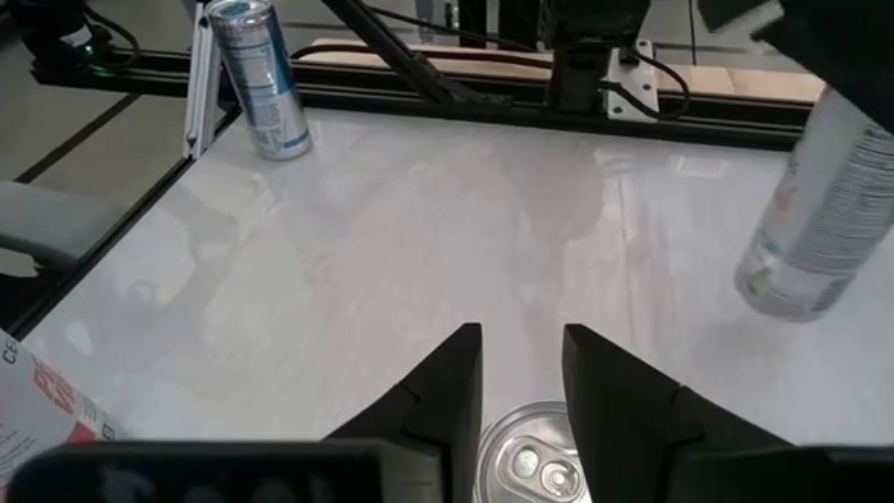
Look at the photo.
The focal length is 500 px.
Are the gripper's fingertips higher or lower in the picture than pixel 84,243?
lower
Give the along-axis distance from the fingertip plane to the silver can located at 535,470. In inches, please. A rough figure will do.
1
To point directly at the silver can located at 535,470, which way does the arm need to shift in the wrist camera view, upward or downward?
down
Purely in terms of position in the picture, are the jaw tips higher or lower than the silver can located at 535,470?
higher
